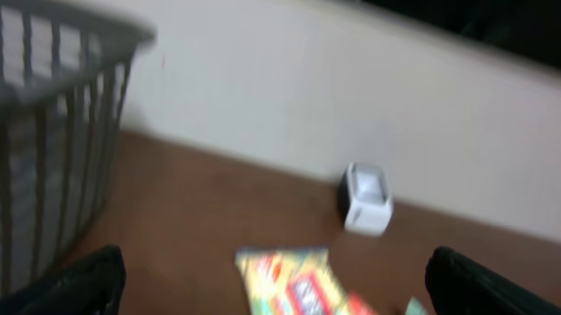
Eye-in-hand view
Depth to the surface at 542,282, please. approximately 0.679 m
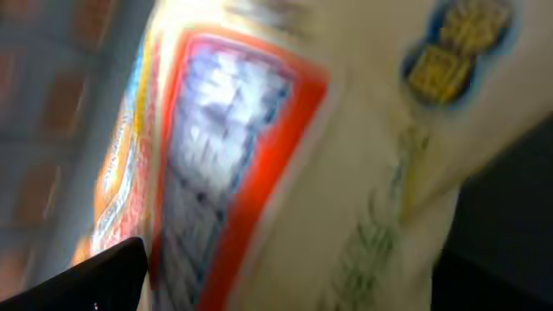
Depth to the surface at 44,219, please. approximately 0.185 m
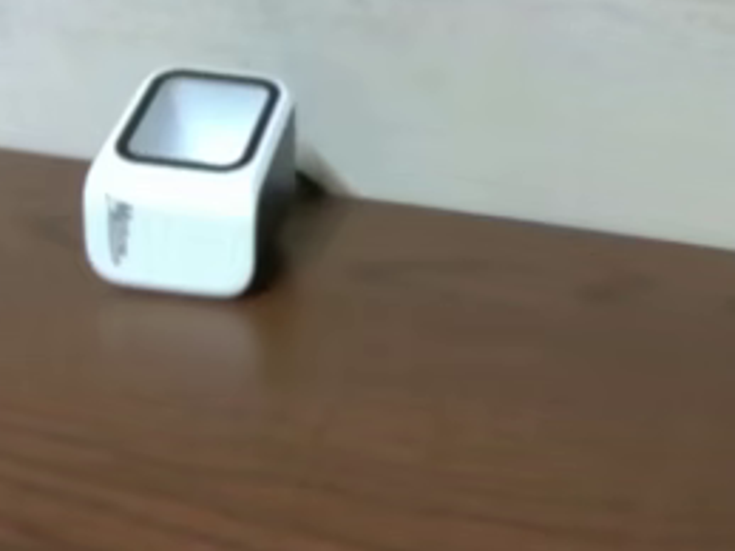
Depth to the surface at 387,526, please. approximately 0.350 m
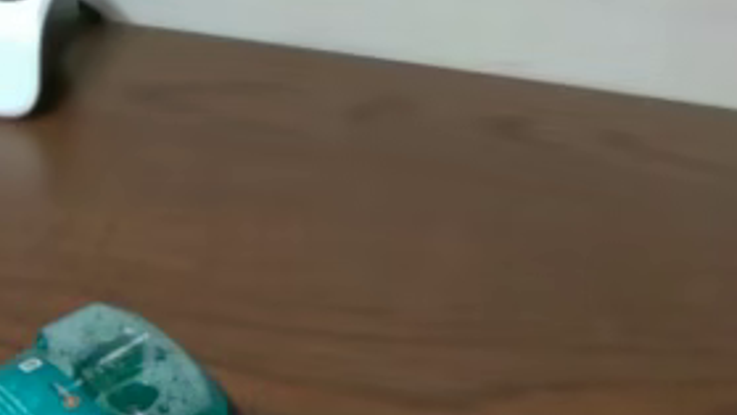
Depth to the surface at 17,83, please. approximately 0.453 m
